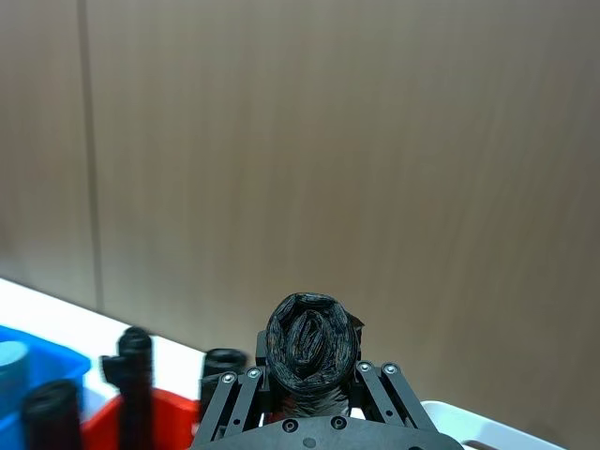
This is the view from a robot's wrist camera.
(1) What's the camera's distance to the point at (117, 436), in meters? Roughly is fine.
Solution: Roughly 0.40 meters.
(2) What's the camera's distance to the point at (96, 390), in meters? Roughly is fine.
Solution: Roughly 0.51 meters.
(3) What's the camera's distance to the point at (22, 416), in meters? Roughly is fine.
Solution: Roughly 0.28 meters.
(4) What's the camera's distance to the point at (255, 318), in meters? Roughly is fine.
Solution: Roughly 0.55 meters.
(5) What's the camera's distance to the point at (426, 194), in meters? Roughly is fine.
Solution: Roughly 0.42 meters.
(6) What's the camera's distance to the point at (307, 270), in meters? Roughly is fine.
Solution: Roughly 0.50 meters.
